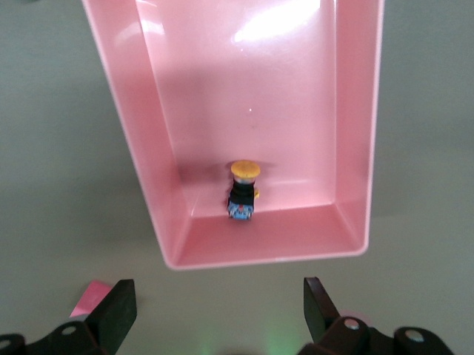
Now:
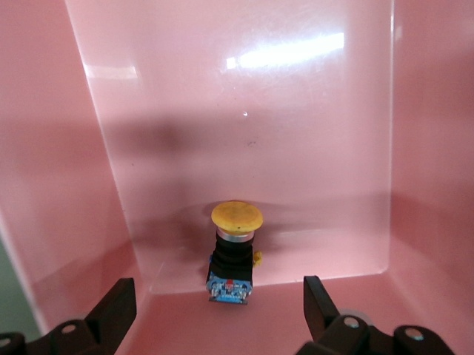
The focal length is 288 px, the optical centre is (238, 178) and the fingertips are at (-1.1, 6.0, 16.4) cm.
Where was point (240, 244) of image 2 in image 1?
[247, 185]
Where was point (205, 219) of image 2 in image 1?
[227, 170]
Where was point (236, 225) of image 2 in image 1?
[245, 174]
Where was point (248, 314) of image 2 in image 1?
[251, 226]
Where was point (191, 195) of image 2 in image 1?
[217, 156]
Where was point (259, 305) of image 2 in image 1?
[258, 221]
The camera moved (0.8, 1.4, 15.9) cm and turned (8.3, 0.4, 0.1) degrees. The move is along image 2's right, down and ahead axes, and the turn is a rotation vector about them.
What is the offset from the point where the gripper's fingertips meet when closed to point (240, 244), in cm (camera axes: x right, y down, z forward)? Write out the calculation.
In image 1: (247, 185)
Lens distortion: small
Without the rotation = (247, 185) rotated by (-8.3, -0.4, -0.1) degrees = (245, 227)
Shift in y = 227 − 244 = -17 px
Pixels from centre = 227 − 178 = 49 px
Depth = (focal length × move down − pixels from centre × move ahead) ÷ shift = (288 × 1.4 − 49 × 15.9) ÷ (-17) = (403.2 − 779.1) ÷ (-17) = -375.9 ÷ (-17) = 22.1 cm
Right of the camera = (x − centre x) × depth ÷ focal length = (240 − 238) × 22.1 ÷ 288 = 0.2 cm
Down from the camera = (y − centre y) × depth ÷ focal length = (244 − 178) × 22.1 ÷ 288 = 5.1 cm
Offset = (right, down, depth) − fingertips = (0.2, 5.1, 22.1) − (-1.1, 6.0, 16.4) = (1.3, -0.9, 5.7) cm
Between the fingers? no
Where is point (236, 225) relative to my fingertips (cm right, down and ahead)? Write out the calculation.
In image 1: (245, 174)
Lens distortion: small, but the parallax is too slight for a reliable depth
Estimated depth ≈ 20.5 cm
Right of the camera = (x − centre x) × depth ÷ focal length = (236 − 238) × 20.5 ÷ 288 = -0.1 cm
Down from the camera = (y − centre y) × depth ÷ focal length = (225 − 178) × 20.5 ÷ 288 = 3.3 cm
Offset = (right, down, depth) − fingertips = (-0.1, 3.3, 20.5) − (-1.1, 6.0, 16.4) = (1.0, -2.7, 4.1) cm
Between the fingers? no
